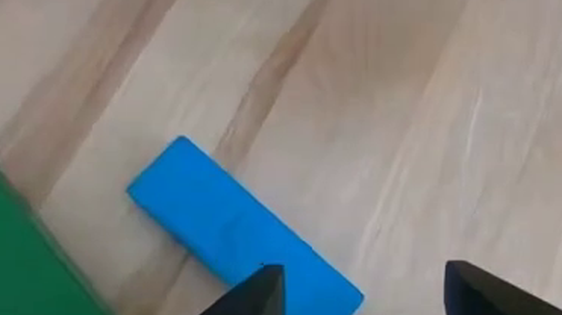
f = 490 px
If the camera wanted to lean toward the green block near 11,267, which way would it lean, left or right?
Answer: left
In a mirrored, selfie-style preview of this shot, which way from the blue block near 244,243 is the green block near 11,267: left or right?
Answer: right
